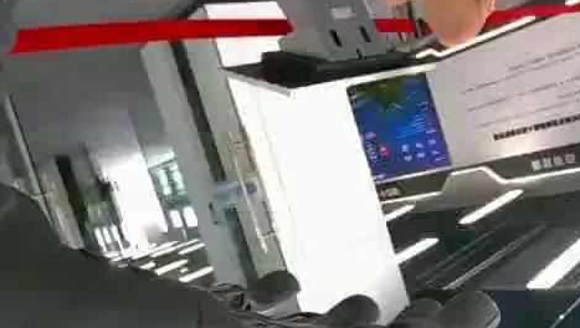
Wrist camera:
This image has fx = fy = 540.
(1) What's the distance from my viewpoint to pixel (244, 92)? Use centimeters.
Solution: I'd estimate 338cm.
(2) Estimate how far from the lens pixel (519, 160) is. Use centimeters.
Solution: Its depth is about 634cm.
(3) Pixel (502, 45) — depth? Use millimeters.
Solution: 6160mm, roughly.
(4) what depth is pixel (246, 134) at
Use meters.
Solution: I'd say 3.33m.
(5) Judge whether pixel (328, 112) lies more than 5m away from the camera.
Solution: No.
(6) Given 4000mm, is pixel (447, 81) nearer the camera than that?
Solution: No.
